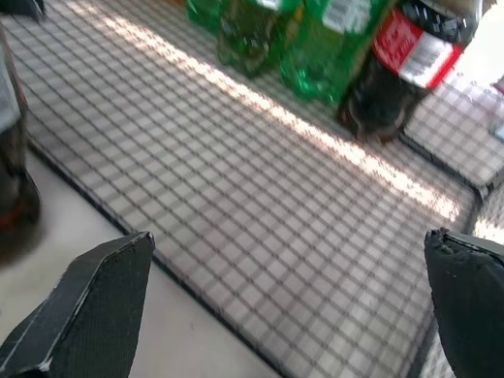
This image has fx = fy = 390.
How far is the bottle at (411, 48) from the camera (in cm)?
29.1
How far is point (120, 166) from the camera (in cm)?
24.0
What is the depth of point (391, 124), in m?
0.32
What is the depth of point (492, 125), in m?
0.43
